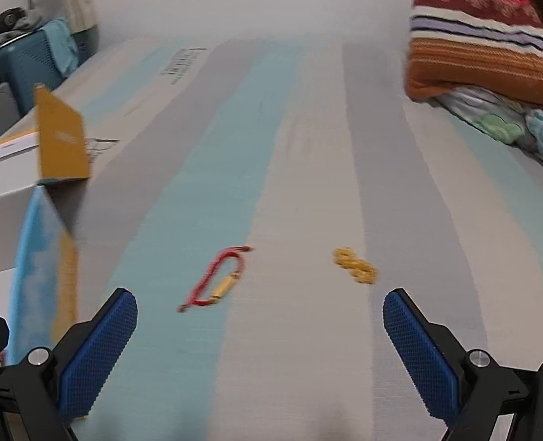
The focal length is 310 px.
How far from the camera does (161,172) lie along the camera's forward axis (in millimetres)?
487

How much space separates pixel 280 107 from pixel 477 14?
62.9cm

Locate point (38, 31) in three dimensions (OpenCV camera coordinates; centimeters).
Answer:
(-89.2, -71.7, 74.3)

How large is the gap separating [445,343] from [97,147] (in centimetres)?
66.6

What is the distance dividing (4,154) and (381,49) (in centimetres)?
117.5

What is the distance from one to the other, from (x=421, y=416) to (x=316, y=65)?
0.911 meters

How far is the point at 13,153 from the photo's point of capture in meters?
0.420

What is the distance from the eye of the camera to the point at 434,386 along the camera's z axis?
0.223ft

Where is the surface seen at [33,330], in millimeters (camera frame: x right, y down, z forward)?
(-198, 95, 186)

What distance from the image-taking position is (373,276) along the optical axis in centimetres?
33.6

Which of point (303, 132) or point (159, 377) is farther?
point (303, 132)

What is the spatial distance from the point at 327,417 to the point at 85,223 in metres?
0.401

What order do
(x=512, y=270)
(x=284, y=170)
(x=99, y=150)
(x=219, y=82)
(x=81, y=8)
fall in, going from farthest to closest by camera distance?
(x=81, y=8) → (x=219, y=82) → (x=99, y=150) → (x=284, y=170) → (x=512, y=270)

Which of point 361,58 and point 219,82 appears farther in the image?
point 361,58

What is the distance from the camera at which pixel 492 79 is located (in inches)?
21.60

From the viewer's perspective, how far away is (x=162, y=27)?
1011 mm

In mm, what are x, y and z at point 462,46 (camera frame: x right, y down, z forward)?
(484, -429, 566)

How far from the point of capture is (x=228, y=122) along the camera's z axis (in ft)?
2.012

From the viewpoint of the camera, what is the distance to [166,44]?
984 millimetres

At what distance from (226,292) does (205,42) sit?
101.8cm

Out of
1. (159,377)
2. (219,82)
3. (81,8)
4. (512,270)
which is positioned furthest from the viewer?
(81,8)

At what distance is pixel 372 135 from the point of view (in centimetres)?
59.1

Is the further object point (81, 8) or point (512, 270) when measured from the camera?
point (81, 8)
